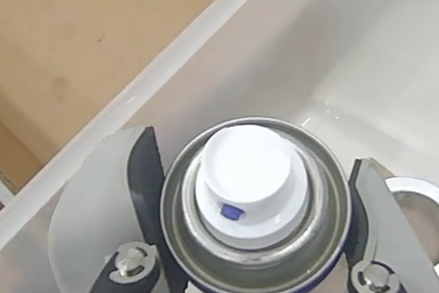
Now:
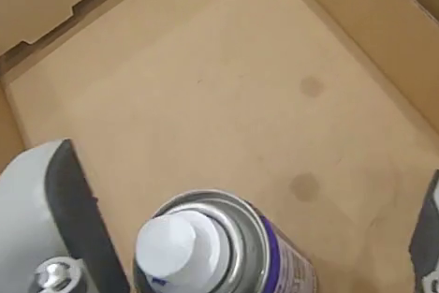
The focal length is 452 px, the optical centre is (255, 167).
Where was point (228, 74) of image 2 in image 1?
out of view
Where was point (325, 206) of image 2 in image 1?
out of view
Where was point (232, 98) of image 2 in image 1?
out of view
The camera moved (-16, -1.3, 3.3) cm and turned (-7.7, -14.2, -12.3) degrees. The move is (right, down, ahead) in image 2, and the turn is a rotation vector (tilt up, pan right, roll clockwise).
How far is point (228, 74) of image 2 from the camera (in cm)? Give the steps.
Same point in image 1: out of view, so can't triangulate
Estimated depth ≈ 26.4 cm
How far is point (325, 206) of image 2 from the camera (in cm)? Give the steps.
Same point in image 1: out of view, so can't triangulate
Estimated depth ≈ 22.3 cm
